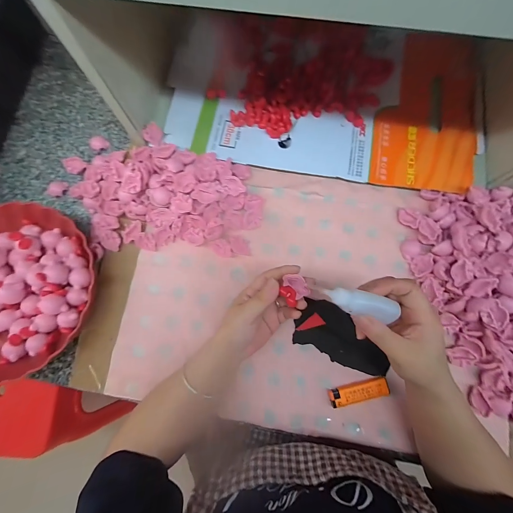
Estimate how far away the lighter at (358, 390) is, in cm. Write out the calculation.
Endpoints: (329, 399), (388, 385)
True size: about 8.3 cm
Apparent size = sqrt((388 - 329)^2 + (399 - 385)^2) = 61 px
Focal length: about 250 px
Depth = focal length * true size / apparent size = 250 * 8.3 / 61 = 34.0 cm
